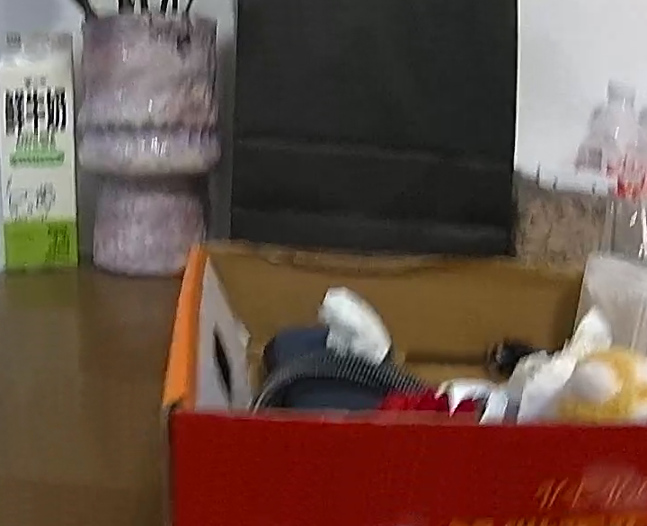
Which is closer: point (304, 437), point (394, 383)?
point (304, 437)
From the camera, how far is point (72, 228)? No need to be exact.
63 cm
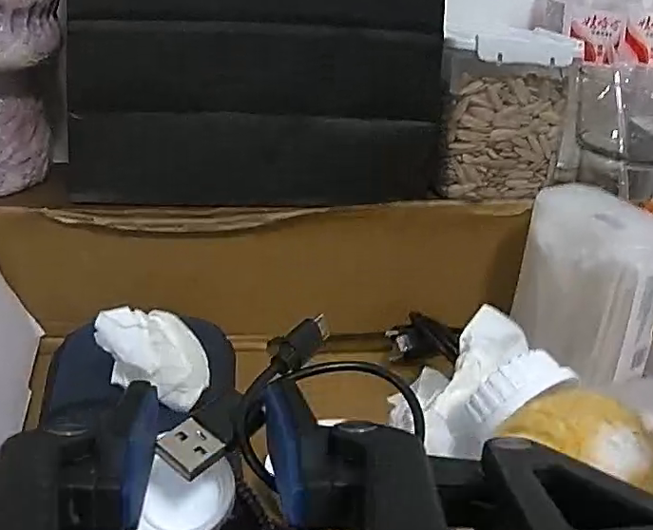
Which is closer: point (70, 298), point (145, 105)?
point (70, 298)
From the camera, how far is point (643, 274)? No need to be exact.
27 cm
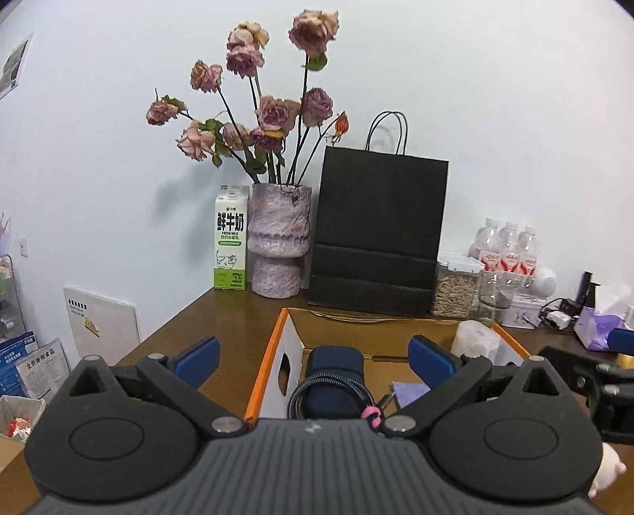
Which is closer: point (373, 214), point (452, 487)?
point (452, 487)
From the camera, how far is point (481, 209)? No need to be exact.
65 cm
